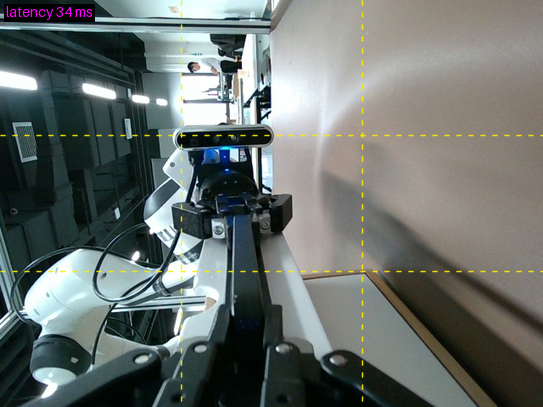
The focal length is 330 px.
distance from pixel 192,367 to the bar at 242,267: 2.9 in
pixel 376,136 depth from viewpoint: 16.5 in
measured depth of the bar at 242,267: 6.9 in
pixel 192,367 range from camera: 4.1 in
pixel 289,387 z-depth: 3.6 in
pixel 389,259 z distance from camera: 15.8 in
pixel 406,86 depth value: 13.4 in
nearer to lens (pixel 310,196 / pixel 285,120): pixel 310,196
